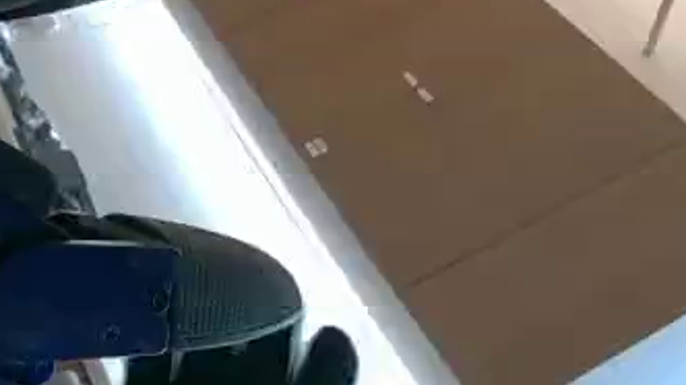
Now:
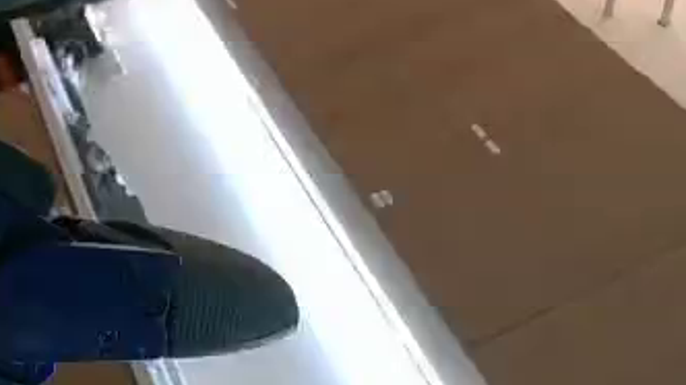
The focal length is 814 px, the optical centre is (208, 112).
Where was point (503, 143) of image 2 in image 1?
[435, 91]
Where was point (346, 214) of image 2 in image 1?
[282, 164]
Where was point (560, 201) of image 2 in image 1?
[490, 146]
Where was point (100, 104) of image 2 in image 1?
[34, 59]
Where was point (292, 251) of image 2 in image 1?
[229, 202]
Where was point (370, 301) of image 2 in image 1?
[306, 248]
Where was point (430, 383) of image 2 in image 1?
[365, 327]
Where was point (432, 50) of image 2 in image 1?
out of view
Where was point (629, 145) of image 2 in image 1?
[555, 90]
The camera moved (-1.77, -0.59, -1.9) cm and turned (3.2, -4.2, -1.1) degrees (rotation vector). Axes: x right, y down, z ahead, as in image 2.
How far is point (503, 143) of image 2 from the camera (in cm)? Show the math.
Match in image 1: (435, 91)
Lens distortion: small
With the camera's turn undone = (435, 91) rotated by (-3.2, 4.2, 1.1) degrees = (501, 142)
Disparity in x = 501 - 503 = -2 px, too small to triangulate
Estimated depth ≈ 235.1 cm
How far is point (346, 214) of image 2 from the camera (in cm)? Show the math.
Match in image 1: (282, 164)
Lens distortion: small
With the camera's turn undone = (282, 164) rotated by (-3.2, 4.2, 1.1) degrees = (342, 213)
Disparity in x = 342 - 346 = -4 px, too small to triangulate
Estimated depth ≈ 231.8 cm
